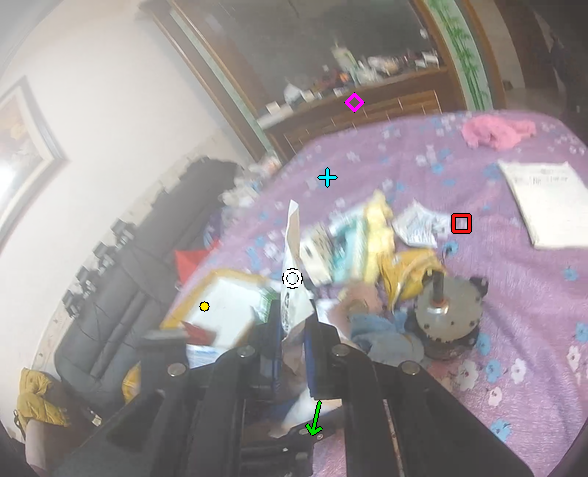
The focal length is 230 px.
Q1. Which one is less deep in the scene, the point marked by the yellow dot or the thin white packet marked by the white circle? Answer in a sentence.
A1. Of the two, the point marked by the yellow dot and the thin white packet marked by the white circle, the one nearest the camera is the thin white packet marked by the white circle.

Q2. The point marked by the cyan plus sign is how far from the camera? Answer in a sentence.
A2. From the look of it, the point marked by the cyan plus sign is 0.50 metres from the camera.

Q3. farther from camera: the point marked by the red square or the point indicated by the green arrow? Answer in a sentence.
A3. Between the point indicated by the green arrow and the point marked by the red square, the one that lies farther from the camera is the point marked by the red square.

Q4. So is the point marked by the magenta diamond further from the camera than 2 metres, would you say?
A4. No

